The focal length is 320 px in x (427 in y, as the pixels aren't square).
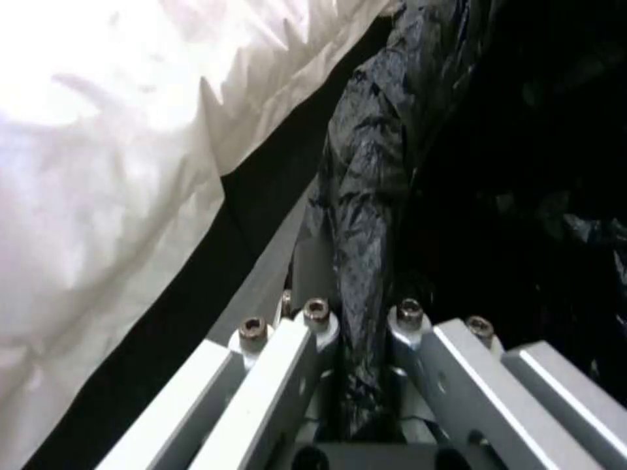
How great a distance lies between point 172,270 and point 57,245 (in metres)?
0.102

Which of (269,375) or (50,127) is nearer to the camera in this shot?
(269,375)

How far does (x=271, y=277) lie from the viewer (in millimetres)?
493

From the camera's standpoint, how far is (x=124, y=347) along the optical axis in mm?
328

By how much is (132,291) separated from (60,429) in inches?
4.23

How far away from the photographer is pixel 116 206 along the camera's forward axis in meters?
0.284

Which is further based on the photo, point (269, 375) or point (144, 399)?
point (144, 399)

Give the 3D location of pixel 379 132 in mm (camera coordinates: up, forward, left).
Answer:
(27, 113, -24)

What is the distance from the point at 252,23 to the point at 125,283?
28.7 cm

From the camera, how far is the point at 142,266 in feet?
1.024

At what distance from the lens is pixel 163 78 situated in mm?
315

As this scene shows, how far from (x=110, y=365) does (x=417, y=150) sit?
336 millimetres

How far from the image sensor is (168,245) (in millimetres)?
330

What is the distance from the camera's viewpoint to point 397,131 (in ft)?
0.374

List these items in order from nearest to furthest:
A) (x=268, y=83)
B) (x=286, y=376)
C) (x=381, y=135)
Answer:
(x=286, y=376) → (x=381, y=135) → (x=268, y=83)

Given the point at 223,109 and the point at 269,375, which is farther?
the point at 223,109

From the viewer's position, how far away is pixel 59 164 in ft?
0.833

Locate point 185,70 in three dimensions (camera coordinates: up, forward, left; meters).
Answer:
(0.129, 0.332, 0.132)

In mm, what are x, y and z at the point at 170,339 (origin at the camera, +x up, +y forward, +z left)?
(-92, 376, 168)

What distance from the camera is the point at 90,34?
0.281 metres

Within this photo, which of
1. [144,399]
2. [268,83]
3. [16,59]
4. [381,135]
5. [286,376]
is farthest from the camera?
[268,83]

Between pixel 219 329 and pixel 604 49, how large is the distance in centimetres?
41.9

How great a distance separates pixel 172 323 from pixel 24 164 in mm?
187
